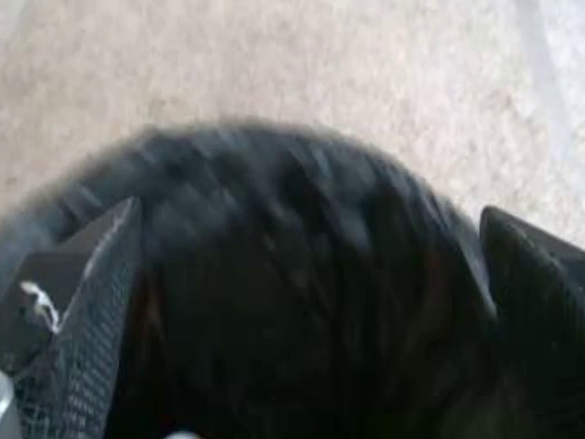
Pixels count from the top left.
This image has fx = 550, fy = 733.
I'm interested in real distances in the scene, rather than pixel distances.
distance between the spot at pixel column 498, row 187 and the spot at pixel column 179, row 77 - 39 centimetres.
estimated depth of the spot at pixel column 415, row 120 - 71 centimetres.
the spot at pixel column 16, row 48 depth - 56 centimetres.
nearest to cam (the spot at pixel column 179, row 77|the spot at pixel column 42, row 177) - The spot at pixel column 42, row 177.
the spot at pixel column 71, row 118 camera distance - 54 centimetres.
